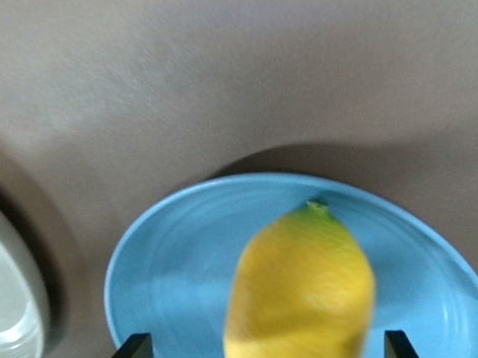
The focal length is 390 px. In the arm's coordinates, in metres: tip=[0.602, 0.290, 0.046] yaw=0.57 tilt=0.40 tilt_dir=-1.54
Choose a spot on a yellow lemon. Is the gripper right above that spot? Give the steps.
Yellow lemon: pixel (299, 304)
Spot straight below the gripper: (269, 337)
Offset right in the picture ≈ 0.013 m
Offset up in the picture ≈ 0.020 m
Picture right, in the arm's axes = (cos(yaw), sin(yaw)) = (cos(0.57), sin(0.57)) = (0.842, 0.540)
Picture up, in the arm's axes = (-sin(yaw), cos(yaw)) = (-0.540, 0.842)
Move = offset right * picture right + offset up * picture up = 0.013 * (0.842, 0.540) + 0.020 * (-0.540, 0.842) = (0.000, 0.024) m
Target = tip + move = (0.602, 0.290) + (0.000, 0.024) = (0.602, 0.314) m
Distance to move = sqrt(0.000^2 + 0.024^2) = 0.024 m
Lined up (within 0.02 m)? 0.024 >= 0.02, so no
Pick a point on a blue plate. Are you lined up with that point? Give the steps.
Blue plate: pixel (160, 273)
Spot straight below the gripper: (269, 337)
Offset right in the picture ≈ -0.075 m
Offset up in the picture ≈ -0.010 m, after correcting for the viewing angle (in raw pixels, the point is above the landing spot)
Picture right, in the arm's axes = (cos(yaw), sin(yaw)) = (cos(0.57), sin(0.57)) = (0.842, 0.540)
Picture up, in the arm's axes = (-sin(yaw), cos(yaw)) = (-0.540, 0.842)
Move = offset right * picture right + offset up * picture up = -0.075 * (0.842, 0.540) + (-0.010) * (-0.540, 0.842) = (-0.058, -0.049) m
Target = tip + move = (0.602, 0.290) + (-0.058, -0.049) = (0.544, 0.241) m
Distance to move = sqrt((-0.058)^2 + (-0.049)^2) = 0.076 m
Lined up (within 0.02 m)? 0.076 >= 0.02, so no
